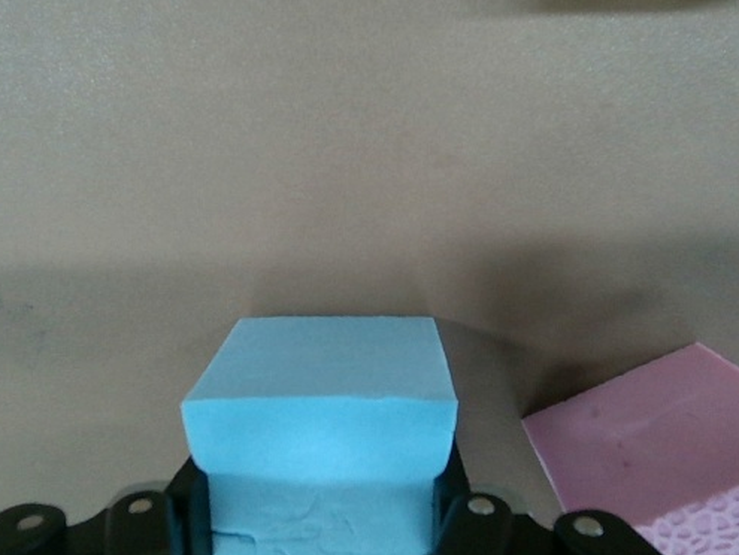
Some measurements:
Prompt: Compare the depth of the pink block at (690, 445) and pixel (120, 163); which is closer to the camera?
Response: the pink block at (690, 445)

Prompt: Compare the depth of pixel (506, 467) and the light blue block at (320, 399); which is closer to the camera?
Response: the light blue block at (320, 399)

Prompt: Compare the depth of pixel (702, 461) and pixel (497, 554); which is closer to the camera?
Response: pixel (497, 554)

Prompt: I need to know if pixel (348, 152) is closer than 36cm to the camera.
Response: yep

